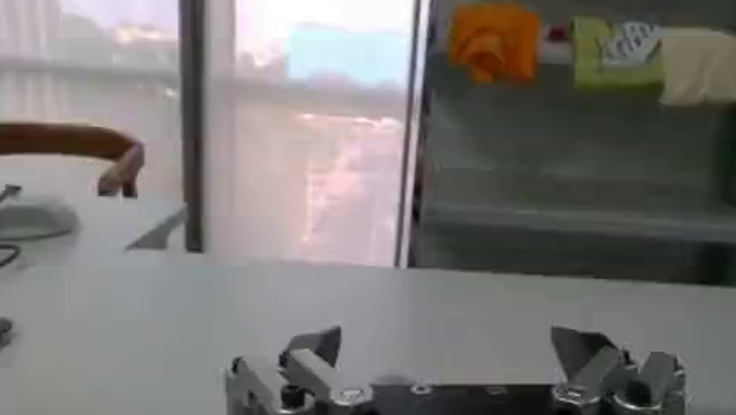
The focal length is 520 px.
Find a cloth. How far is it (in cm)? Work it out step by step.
Position in the image: (496, 29)
Edge pixels: (450, 43), (535, 43)
Size in the image = 535 - 450 = 85 px
Physical size: about 17.3 cm
Depth = focal length * physical size / size in the image = 520 * 17.3 / 85 = 105.8 cm
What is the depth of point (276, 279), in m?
0.541
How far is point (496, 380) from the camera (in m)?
0.404
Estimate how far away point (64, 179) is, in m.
1.550
